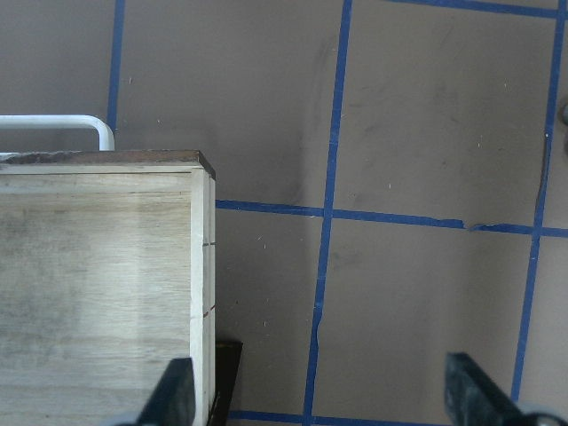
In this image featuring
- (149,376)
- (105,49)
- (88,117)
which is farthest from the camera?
(105,49)

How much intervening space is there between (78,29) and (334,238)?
0.357 meters

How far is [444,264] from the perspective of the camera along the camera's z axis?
46.6 centimetres

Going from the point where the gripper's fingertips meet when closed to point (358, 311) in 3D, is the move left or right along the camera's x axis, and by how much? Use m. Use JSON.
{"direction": "right", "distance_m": 0.071}

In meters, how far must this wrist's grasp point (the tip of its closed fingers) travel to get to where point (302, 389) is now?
0.344

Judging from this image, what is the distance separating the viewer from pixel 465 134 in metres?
0.456

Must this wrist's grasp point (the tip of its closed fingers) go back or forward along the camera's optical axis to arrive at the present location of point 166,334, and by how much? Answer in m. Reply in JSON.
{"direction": "forward", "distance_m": 0.182}

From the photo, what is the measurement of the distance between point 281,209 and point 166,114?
0.531 feet

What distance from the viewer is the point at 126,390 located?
337mm

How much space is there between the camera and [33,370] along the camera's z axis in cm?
33.5

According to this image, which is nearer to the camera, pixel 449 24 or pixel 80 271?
pixel 80 271

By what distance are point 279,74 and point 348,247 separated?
0.672 ft

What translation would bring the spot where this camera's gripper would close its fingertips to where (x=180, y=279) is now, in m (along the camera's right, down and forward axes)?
(-0.100, -0.004, 0.185)

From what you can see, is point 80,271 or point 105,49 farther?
point 105,49

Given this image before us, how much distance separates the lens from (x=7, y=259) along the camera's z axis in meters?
0.341

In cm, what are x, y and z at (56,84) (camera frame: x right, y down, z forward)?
(-24.7, -14.0, 44.4)

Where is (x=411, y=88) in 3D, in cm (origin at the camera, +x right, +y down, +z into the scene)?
(13.8, -13.8, 45.1)

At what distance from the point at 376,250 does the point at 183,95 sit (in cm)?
27.3

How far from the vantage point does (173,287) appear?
0.345 m

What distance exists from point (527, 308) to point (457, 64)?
0.288 metres

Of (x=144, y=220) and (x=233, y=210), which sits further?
(x=233, y=210)

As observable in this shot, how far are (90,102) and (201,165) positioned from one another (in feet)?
0.741

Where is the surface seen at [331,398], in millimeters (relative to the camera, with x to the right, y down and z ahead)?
(53, 211, 474)

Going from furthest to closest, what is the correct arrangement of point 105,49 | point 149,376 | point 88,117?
point 105,49 → point 149,376 → point 88,117

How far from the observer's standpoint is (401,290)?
0.467m

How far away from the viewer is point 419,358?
1.553 ft

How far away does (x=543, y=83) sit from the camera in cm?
45.4
